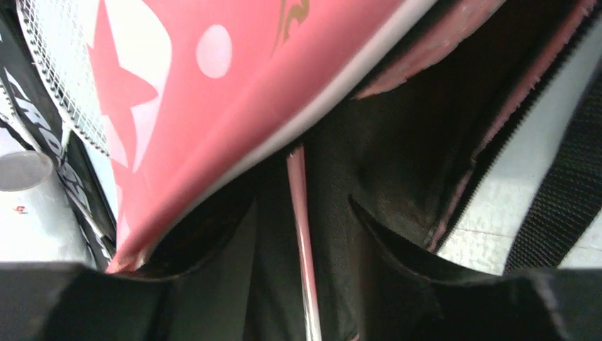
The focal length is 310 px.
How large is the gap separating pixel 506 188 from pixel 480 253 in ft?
0.120

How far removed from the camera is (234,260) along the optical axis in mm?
104

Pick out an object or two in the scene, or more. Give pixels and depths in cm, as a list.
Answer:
- pink racket shaft (298, 192): 19.2 cm
- black strap (556, 206): 11.8 cm

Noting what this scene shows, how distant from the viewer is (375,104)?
0.465ft

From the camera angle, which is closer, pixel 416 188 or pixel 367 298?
pixel 367 298

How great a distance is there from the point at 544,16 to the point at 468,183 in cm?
6.6

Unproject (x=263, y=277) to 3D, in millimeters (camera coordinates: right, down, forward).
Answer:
(-34, 92, 263)

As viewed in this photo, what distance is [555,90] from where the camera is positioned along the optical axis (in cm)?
10.3

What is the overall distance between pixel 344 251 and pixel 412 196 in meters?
0.063

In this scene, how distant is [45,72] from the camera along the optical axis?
334mm

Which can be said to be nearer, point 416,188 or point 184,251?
point 184,251

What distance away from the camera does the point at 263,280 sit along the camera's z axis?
0.873 feet

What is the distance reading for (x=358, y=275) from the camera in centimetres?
12.3

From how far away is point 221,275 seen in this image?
0.088 m

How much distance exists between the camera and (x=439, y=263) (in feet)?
0.247

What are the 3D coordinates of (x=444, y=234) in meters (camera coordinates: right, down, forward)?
(0.069, 0.031, 0.149)

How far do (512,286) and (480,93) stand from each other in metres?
0.098

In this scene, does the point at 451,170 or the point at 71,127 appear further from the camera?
the point at 71,127
